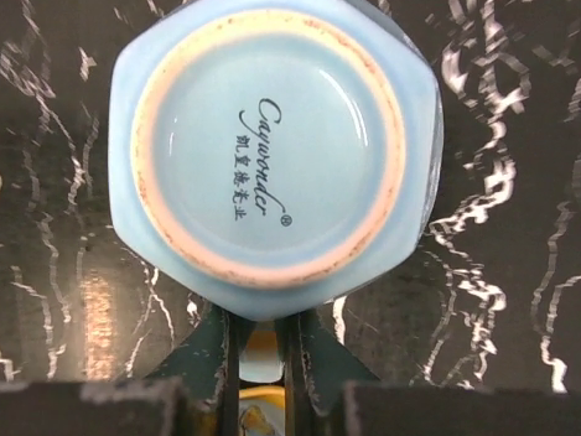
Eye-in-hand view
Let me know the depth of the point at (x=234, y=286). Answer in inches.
around 3.3 in
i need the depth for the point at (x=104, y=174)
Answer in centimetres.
around 29.5 cm
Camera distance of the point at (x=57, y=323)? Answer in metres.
around 0.296 m
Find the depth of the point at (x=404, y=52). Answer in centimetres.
around 8.2 cm
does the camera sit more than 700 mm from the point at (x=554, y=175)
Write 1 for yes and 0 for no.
0
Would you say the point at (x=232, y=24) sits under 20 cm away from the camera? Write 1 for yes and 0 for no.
1
